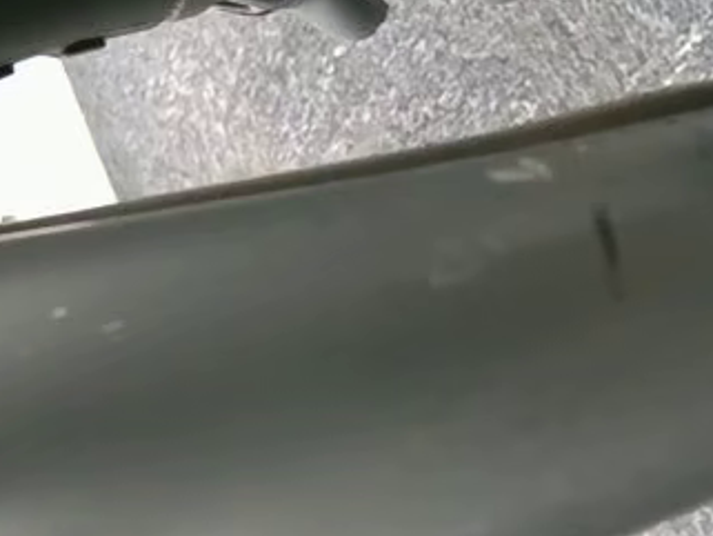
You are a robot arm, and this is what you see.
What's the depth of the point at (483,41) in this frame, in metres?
Around 0.74 metres
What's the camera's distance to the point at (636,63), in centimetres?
Around 64 centimetres
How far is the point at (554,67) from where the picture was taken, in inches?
Around 27 inches
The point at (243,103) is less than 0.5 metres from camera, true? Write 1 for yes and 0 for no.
0
